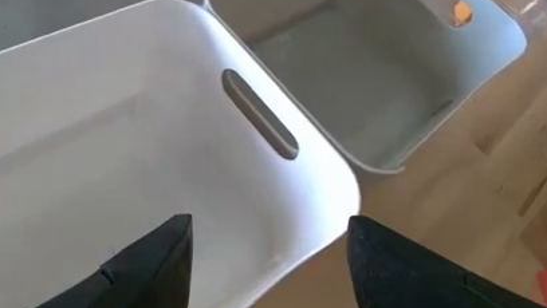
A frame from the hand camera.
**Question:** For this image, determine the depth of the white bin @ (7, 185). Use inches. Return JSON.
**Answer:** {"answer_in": 8.2}

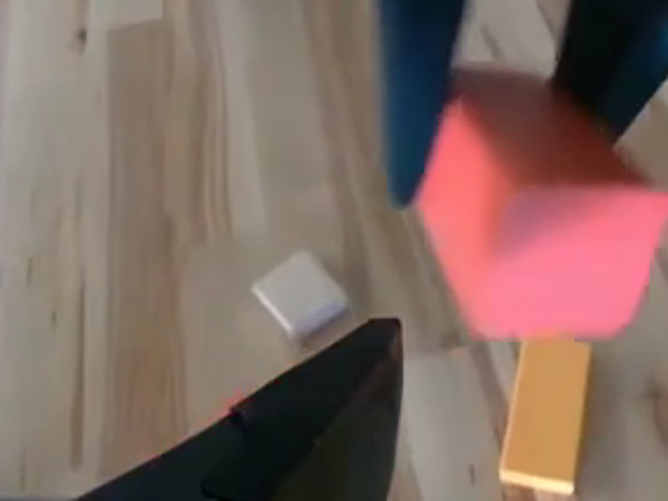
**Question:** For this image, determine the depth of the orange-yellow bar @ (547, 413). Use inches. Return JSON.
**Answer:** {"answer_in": 11.6}

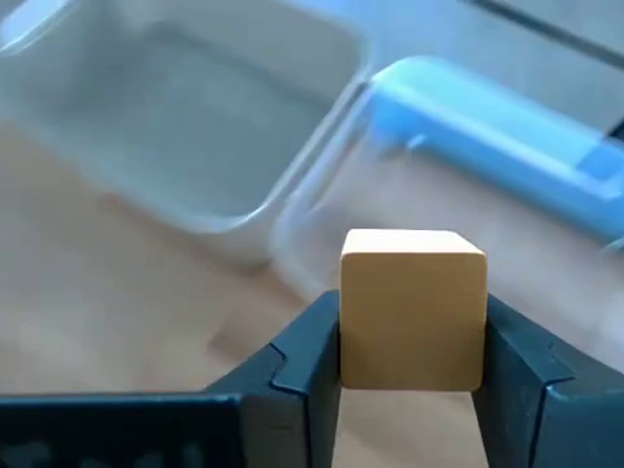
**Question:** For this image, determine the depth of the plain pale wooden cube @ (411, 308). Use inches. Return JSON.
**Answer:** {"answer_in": 3.2}

